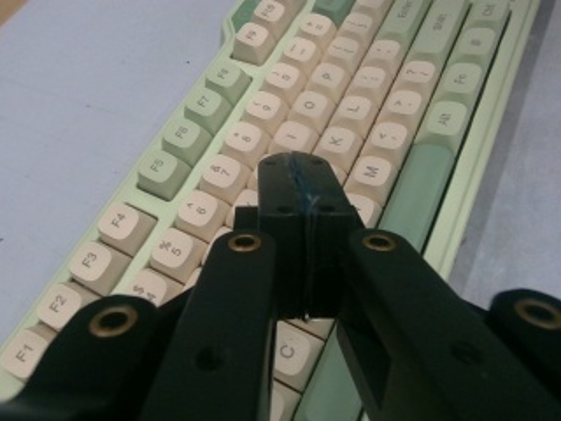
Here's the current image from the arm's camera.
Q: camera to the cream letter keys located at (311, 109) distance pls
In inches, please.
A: 6.7 in
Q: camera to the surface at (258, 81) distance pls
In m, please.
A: 0.187 m
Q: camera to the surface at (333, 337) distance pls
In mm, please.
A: 129 mm
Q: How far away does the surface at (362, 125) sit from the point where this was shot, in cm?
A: 16.5 cm
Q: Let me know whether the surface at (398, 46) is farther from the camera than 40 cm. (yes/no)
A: no
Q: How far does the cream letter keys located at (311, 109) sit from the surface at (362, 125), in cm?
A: 2.4 cm
